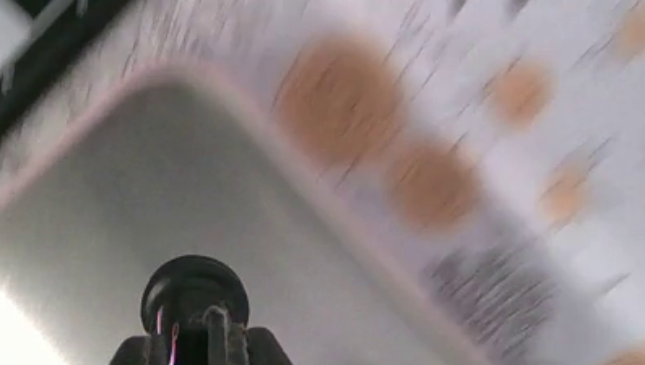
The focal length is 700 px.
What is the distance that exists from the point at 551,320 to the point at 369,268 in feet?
0.212

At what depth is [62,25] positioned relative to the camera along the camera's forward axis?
7.30 inches

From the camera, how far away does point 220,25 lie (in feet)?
0.690

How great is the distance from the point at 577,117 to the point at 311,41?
8.9 centimetres

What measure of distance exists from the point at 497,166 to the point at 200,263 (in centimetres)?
14.2

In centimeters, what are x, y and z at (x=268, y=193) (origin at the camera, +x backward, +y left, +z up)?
(-22.0, 1.7, -0.3)

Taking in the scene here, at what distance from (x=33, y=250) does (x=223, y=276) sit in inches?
4.49

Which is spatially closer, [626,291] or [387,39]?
[387,39]

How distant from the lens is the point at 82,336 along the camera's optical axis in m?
0.215

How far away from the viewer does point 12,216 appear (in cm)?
20.3

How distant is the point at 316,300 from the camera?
229 millimetres

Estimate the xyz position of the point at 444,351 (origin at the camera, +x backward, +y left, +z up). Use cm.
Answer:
(-24.1, -3.7, -5.4)

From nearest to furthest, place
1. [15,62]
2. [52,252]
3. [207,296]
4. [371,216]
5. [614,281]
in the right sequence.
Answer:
[207,296]
[15,62]
[52,252]
[371,216]
[614,281]

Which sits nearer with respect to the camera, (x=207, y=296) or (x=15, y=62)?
(x=207, y=296)

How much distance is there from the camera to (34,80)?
0.187m

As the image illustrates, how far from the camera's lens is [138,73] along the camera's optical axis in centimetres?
20.8

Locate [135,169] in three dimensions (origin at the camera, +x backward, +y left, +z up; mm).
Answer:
(-209, 57, 4)

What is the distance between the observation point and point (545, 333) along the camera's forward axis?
251mm

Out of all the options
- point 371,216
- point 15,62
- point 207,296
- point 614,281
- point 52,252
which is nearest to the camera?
point 207,296

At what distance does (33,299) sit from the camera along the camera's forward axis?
20.9 cm

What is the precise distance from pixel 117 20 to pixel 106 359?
107mm

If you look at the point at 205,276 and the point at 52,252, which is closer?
the point at 205,276

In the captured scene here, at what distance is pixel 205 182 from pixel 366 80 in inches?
2.35
